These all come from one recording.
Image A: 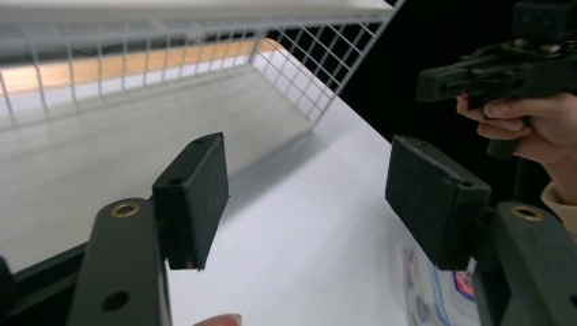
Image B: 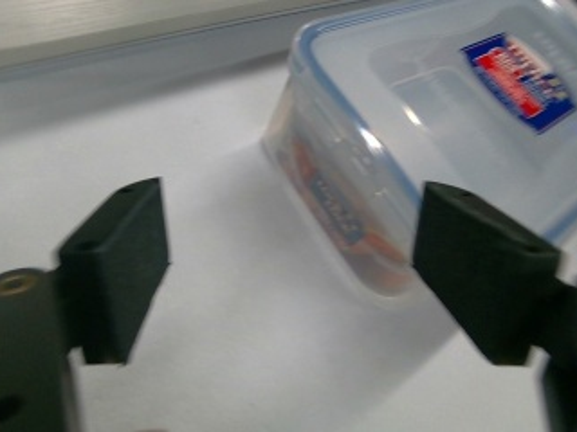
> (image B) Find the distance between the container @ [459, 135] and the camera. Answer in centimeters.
Depth: 15.1 cm.
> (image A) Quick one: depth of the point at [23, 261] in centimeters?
Approximately 20.0 cm.
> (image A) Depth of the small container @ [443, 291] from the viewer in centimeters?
I'd say 30.3 cm.
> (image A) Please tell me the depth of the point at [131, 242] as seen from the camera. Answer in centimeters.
Close to 6.0 cm.
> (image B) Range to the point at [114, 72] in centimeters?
Roughly 19.7 cm.
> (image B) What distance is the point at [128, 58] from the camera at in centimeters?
That's 20.3 cm.
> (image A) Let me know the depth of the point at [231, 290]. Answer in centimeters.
About 26.2 cm.
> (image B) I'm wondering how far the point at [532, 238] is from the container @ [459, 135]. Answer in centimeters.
Around 8.2 cm.
